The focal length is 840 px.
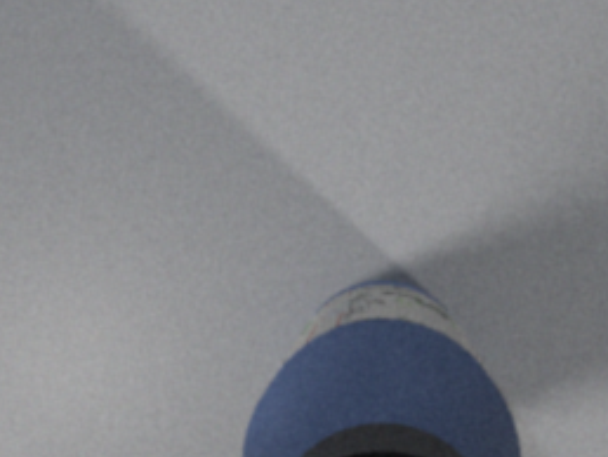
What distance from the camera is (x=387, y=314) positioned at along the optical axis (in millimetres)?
156

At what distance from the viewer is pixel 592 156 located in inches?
8.79

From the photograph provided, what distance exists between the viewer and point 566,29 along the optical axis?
0.732 ft

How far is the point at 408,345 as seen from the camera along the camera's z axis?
0.132 meters

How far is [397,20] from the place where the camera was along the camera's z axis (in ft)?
0.746
